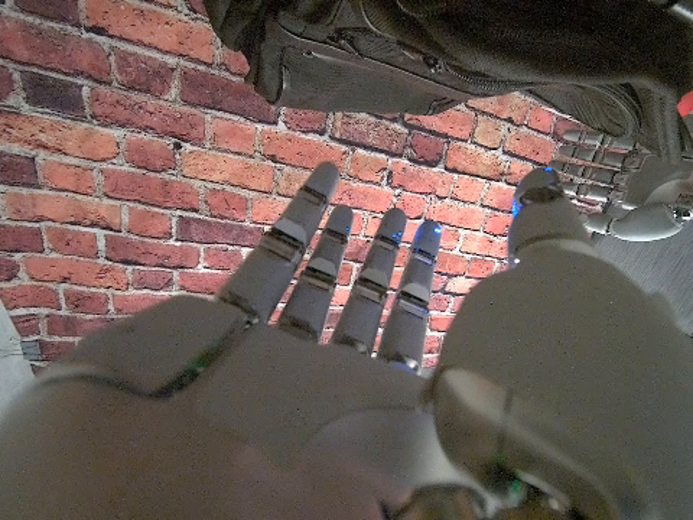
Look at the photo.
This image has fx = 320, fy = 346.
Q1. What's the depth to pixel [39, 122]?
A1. 64.7 cm

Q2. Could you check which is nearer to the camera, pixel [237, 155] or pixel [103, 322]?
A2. pixel [237, 155]

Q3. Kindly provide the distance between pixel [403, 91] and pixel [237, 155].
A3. 40.8 cm

